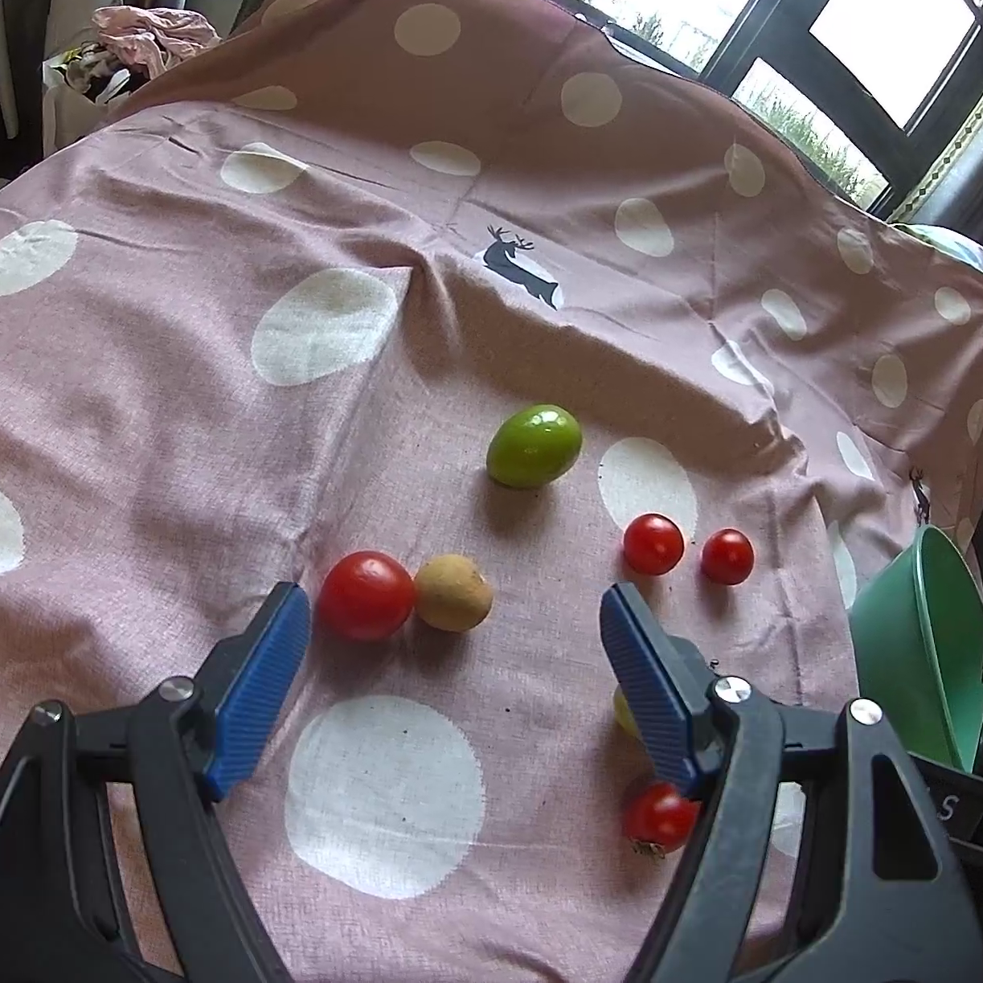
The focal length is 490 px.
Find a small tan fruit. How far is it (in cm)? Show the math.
Position in the image: (453, 596)
Edge pixels: (452, 554), (455, 632)
Apparent size = sqrt((455 - 452)^2 + (632 - 554)^2) = 78 px
Real size ≈ 2.6 cm
Distance = focal length * real size / apparent size = 490 * 2.6 / 78 = 16.3 cm
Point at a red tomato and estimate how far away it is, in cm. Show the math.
Position in the image: (369, 592)
Edge pixels: (326, 577), (406, 617)
Apparent size = sqrt((406 - 326)^2 + (617 - 577)^2) = 89 px
Real size ≈ 2.8 cm
Distance = focal length * real size / apparent size = 490 * 2.8 / 89 = 15.4 cm
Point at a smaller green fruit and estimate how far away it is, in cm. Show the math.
Position in the image: (534, 448)
Edge pixels: (487, 472), (577, 423)
Apparent size = sqrt((577 - 487)^2 + (472 - 423)^2) = 102 px
Real size ≈ 4.4 cm
Distance = focal length * real size / apparent size = 490 * 4.4 / 102 = 21.1 cm
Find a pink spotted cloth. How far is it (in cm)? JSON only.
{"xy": [239, 342], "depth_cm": 19.6}
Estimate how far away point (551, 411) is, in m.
0.208
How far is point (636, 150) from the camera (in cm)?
41.8
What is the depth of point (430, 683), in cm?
15.4
